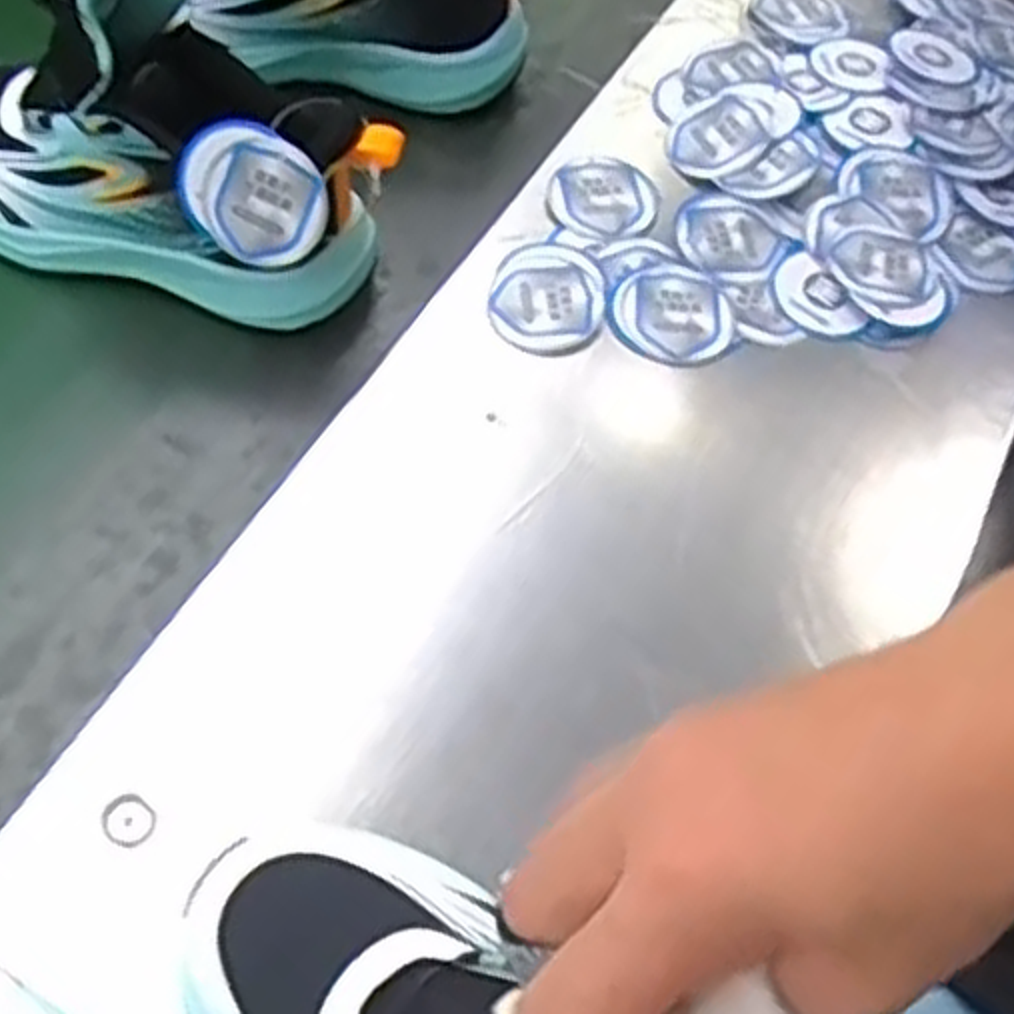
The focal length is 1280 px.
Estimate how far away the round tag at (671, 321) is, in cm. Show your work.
Edges: (606, 314), (733, 315)
Real size ~ 5.3 cm
Apparent size = sqrt((733 - 606)**2 + (315 - 314)**2) = 127 px
Distance = focal length * real size / apparent size = 1280 * 5.3 / 127 = 53.4 cm
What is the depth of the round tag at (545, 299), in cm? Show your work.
Edges: (487, 299), (605, 299)
Real size ~ 5.0 cm
Apparent size = 605 - 487 = 118 px
Distance = focal length * real size / apparent size = 1280 * 5.0 / 118 = 54.2 cm
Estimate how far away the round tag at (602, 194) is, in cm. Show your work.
Edges: (545, 199), (658, 199)
Real size ~ 5.1 cm
Apparent size = 658 - 545 = 113 px
Distance = focal length * real size / apparent size = 1280 * 5.1 / 113 = 57.8 cm
